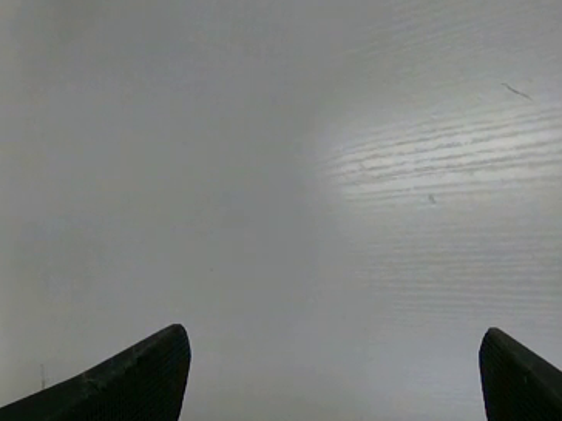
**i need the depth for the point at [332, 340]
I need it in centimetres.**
37.7 centimetres

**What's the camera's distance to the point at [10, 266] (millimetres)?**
589 millimetres

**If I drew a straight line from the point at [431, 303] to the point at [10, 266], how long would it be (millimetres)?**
420 millimetres

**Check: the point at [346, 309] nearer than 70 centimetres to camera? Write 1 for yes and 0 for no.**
1

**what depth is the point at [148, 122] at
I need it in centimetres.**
45.8 centimetres

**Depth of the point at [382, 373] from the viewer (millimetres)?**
358 millimetres

